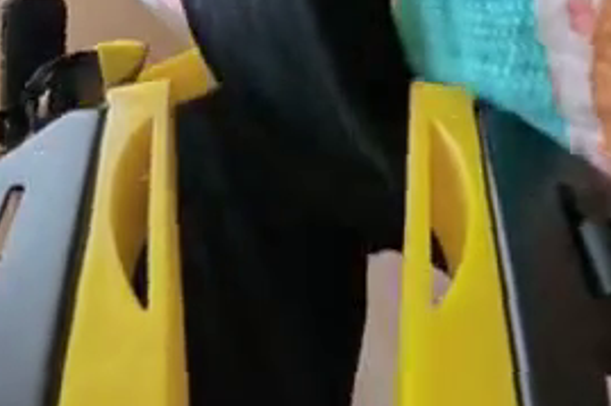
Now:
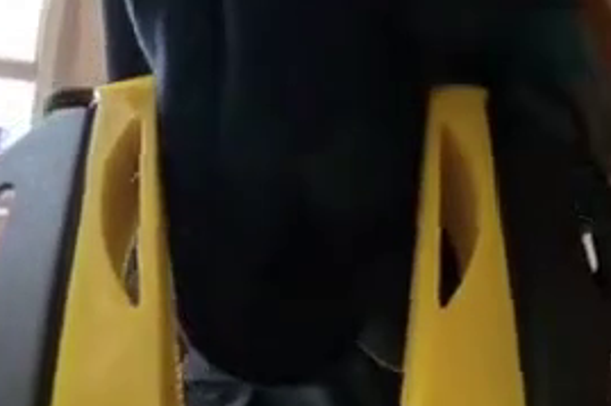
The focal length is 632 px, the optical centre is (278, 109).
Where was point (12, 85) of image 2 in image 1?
out of view
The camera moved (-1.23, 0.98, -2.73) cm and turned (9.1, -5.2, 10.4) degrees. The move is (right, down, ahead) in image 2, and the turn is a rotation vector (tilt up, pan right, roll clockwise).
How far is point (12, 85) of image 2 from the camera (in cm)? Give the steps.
Match in image 1: out of view, so can't triangulate
Estimated depth ≈ 156.2 cm
